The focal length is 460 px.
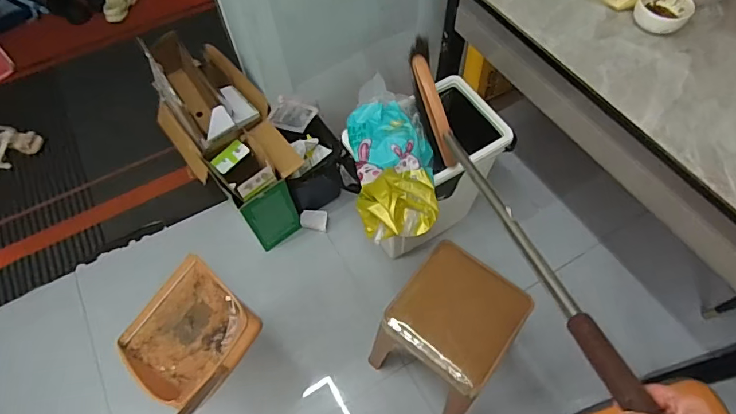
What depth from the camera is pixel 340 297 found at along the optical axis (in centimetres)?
150.6

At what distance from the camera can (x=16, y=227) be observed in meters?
1.540

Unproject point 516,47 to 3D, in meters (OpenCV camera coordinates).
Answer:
(0.343, -0.371, 1.047)

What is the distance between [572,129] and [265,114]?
850mm

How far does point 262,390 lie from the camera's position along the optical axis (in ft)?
4.534

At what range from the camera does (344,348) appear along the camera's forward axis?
1.470m

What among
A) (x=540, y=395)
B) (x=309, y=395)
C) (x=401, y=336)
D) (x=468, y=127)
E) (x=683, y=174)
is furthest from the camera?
(x=540, y=395)

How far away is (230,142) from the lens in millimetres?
1296

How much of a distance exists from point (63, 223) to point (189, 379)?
2.789ft

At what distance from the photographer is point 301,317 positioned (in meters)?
1.469

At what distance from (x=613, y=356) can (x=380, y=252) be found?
1.059m

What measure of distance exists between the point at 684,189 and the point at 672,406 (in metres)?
0.551

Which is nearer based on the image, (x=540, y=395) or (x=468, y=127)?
(x=468, y=127)

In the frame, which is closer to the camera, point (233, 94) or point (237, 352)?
point (237, 352)

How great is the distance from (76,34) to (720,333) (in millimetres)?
2652

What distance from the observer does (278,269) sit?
148.1 centimetres

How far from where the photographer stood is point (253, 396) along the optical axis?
1.369 metres

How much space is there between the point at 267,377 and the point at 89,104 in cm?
125.2

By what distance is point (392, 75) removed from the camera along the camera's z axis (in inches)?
58.81

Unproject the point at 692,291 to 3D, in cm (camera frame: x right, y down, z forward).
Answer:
(97.2, 25.2, 138.8)

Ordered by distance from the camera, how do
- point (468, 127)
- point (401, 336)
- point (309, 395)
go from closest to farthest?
point (401, 336)
point (468, 127)
point (309, 395)

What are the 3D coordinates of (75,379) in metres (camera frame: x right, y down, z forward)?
(-0.934, 0.549, 1.470)

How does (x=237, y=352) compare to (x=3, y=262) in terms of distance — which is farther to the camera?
(x=3, y=262)
